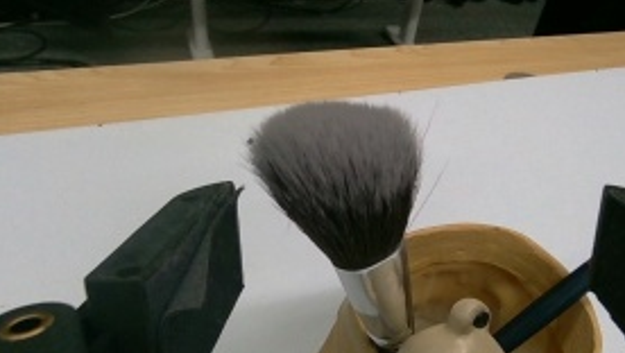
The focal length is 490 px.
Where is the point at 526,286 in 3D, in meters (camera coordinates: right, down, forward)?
(0.076, 0.039, 0.165)

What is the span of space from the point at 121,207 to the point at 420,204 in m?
0.16

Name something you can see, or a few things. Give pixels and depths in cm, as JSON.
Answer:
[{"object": "grey-bristled makeup brush", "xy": [343, 177], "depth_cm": 6.6}, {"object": "dark pencil", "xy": [551, 304], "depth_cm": 14.3}, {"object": "tan bag-shaped cup", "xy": [551, 259], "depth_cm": 15.6}]

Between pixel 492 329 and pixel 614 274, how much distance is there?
100mm

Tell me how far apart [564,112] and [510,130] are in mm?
61

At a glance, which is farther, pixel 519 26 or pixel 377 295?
pixel 519 26

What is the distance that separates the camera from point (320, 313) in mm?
224

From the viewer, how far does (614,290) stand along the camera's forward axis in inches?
3.42

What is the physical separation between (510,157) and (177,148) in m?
0.21

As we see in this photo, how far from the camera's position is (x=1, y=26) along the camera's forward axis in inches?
65.14

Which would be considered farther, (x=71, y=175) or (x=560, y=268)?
(x=71, y=175)

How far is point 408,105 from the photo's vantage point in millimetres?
350

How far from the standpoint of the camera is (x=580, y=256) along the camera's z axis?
0.26 meters

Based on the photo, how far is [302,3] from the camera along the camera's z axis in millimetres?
2069

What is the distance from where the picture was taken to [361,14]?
2.06 m

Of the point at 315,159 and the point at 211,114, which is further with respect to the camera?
the point at 211,114

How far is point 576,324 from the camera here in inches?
5.70

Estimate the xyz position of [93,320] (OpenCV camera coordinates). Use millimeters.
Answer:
(-28, 19, 67)
